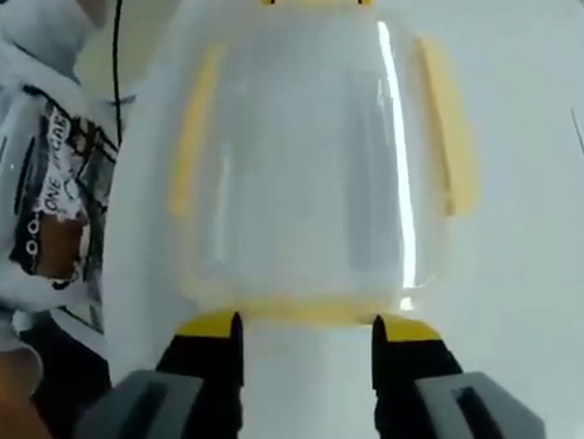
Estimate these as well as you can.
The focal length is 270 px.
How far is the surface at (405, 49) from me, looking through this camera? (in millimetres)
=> around 220 millimetres
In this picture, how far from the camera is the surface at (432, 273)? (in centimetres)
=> around 18.4 centimetres
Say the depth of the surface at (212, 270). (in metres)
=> around 0.201 metres
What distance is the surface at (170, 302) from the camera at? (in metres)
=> around 0.200 metres
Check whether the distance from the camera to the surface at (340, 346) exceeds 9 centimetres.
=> yes
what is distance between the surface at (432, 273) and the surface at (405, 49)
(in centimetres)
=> around 22.4 centimetres
